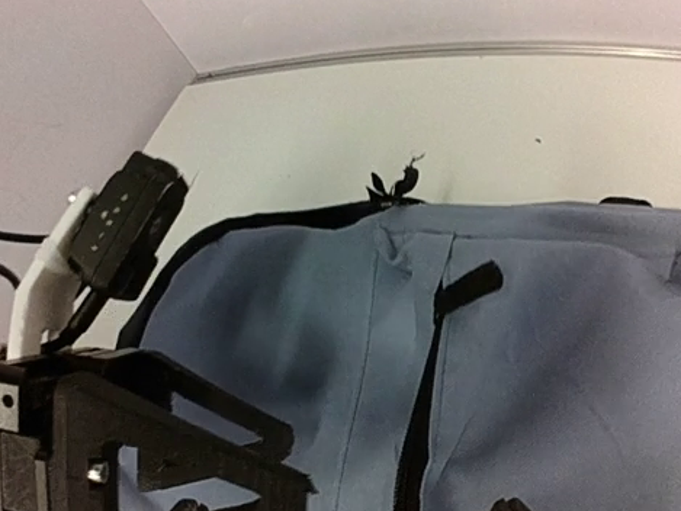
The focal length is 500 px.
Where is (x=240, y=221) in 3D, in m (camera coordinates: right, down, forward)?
(-0.069, -0.023, 0.338)

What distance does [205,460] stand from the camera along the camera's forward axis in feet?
0.436

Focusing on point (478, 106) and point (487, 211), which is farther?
point (478, 106)

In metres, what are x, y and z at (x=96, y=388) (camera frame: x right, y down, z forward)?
(-0.069, 0.037, 0.126)

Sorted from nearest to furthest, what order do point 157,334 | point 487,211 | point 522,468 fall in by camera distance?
point 522,468 → point 487,211 → point 157,334

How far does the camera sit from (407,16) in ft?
1.815

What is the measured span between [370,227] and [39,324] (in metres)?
0.178

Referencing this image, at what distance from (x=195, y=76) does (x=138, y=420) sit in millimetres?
775

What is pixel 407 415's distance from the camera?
0.224m

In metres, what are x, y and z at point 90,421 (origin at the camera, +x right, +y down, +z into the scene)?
(-0.069, 0.045, 0.120)

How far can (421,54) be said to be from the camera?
1.845 ft

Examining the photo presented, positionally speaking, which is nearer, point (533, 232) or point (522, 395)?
point (522, 395)

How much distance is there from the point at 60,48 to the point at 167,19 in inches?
7.28

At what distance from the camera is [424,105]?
0.501 m

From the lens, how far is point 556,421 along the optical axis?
18.4cm

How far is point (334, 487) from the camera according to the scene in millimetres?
225

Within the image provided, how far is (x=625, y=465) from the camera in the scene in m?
0.168

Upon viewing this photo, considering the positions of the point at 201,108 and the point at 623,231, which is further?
the point at 201,108

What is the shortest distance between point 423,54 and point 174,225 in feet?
1.172

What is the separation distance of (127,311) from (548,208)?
1.473 ft

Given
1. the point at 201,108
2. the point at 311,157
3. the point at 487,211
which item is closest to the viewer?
the point at 487,211

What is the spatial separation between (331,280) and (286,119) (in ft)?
1.196

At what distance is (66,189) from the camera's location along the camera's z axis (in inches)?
24.36
